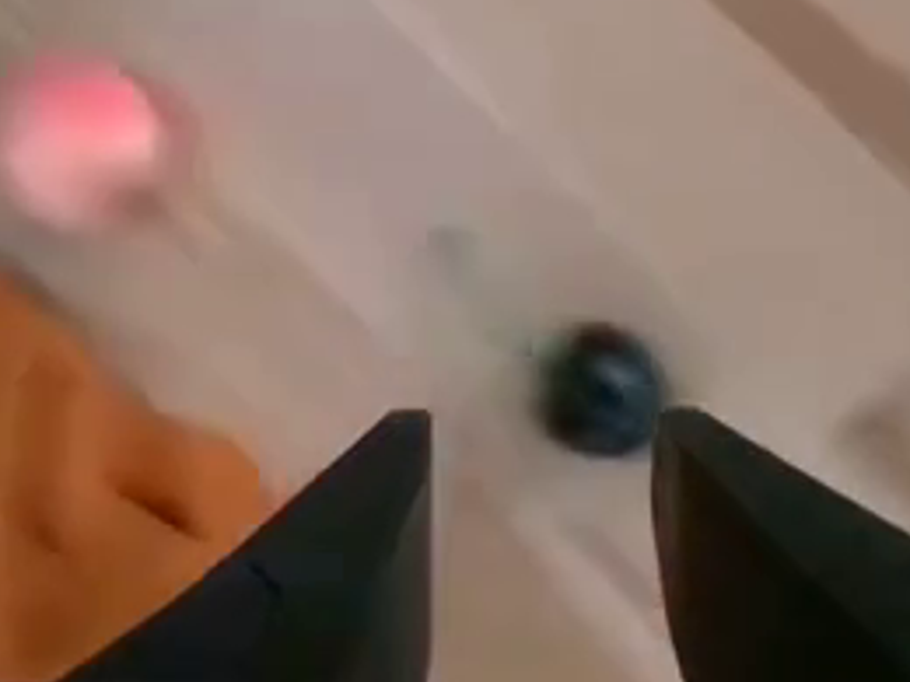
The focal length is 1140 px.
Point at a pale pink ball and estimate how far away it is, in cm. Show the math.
Position in the image: (82, 141)
Endpoints: (16, 201), (135, 83)
Size in pixels = √((135 - 16)² + (201 - 83)²) = 168 px
Real size ≈ 3.1 cm
Distance = focal length × real size / size in pixels = 1140 × 3.1 / 168 = 21.0 cm
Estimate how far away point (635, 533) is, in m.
0.215
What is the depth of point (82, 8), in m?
0.235
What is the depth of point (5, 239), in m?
0.240
